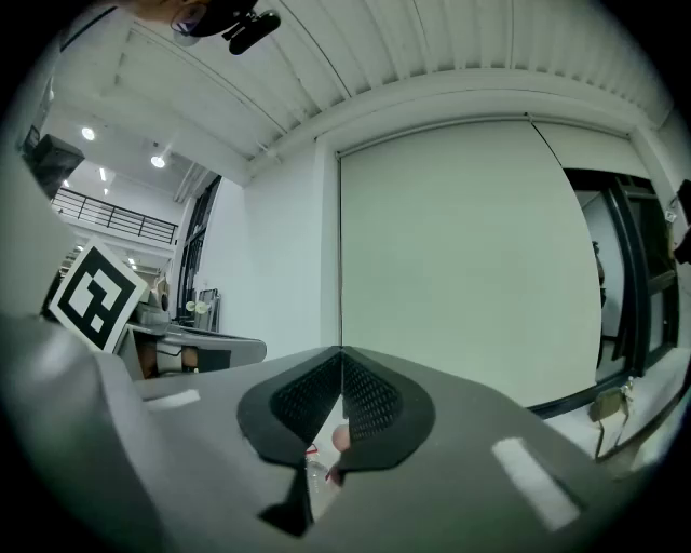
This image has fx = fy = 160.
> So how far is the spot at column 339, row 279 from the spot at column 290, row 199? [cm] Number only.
69.3
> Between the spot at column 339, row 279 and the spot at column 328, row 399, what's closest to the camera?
spot at column 328, row 399
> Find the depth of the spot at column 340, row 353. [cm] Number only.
9.8
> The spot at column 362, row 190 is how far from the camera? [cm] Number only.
105.2
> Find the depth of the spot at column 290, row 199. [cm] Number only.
111.1
